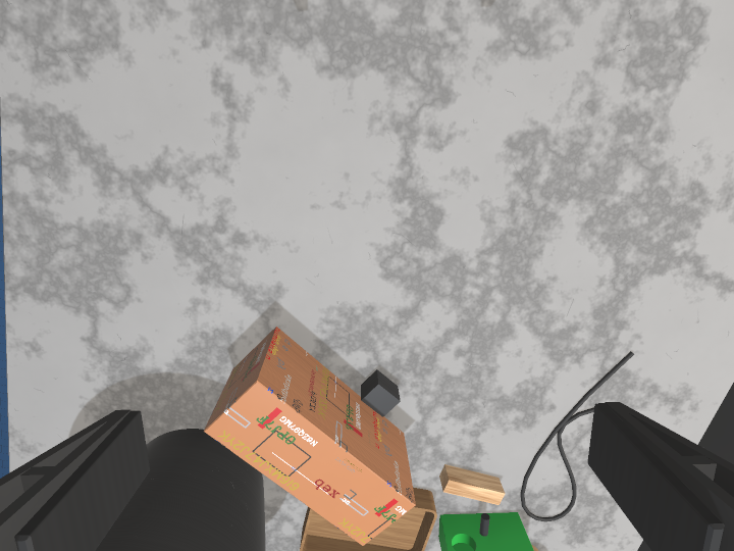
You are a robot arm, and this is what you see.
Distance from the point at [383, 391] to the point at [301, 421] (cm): 9.9
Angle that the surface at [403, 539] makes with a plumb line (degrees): 90
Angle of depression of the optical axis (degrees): 71
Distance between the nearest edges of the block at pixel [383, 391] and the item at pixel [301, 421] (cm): 0.9
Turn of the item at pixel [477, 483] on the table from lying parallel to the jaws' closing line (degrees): 19
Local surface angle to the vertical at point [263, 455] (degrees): 90
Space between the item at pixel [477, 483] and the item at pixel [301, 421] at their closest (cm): 6.2
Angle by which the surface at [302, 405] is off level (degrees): 90
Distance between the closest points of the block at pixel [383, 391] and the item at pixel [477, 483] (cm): 10.7
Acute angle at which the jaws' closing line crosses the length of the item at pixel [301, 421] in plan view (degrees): 46
